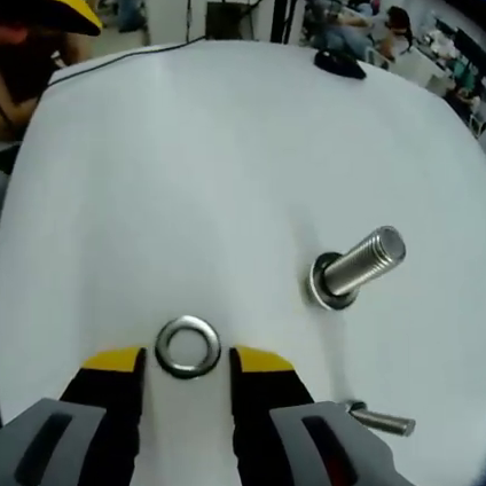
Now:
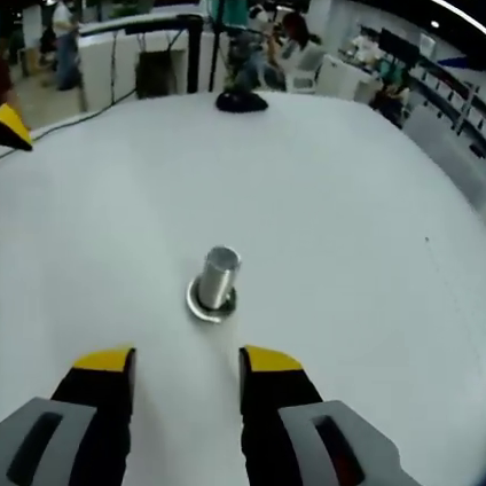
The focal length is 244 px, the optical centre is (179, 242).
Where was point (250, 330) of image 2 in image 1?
[355, 324]
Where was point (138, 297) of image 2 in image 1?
[241, 263]
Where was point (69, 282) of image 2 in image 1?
[150, 231]
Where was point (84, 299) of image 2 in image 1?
[169, 257]
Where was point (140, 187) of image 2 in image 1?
[242, 128]
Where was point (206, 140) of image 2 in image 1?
[309, 94]
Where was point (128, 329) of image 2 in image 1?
[226, 304]
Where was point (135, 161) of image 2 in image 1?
[233, 99]
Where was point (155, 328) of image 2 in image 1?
[259, 307]
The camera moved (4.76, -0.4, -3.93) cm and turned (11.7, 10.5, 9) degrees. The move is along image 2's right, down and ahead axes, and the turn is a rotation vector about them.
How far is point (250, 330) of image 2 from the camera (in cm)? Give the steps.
Same point in image 1: (355, 324)
Lens distortion: too large to triangulate
Depth by eye ≈ 16.9 cm
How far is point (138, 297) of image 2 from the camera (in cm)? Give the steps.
Same point in image 1: (241, 263)
Lens distortion: small
Without the rotation = (241, 263) rotated by (-11.7, -10.5, -9) degrees = (203, 307)
Disparity in x = 203 - 138 = 65 px
Pixels from centre = 203 - 179 = 24 px
Depth = (focal length * move right - pixels from centre * move ahead) / disparity = (244 * 4.76 - 24 * (-3.93)) / 65 = (1161.44 - (-94.32)) / 65 = 1255.76 / 65 = 19.3 cm
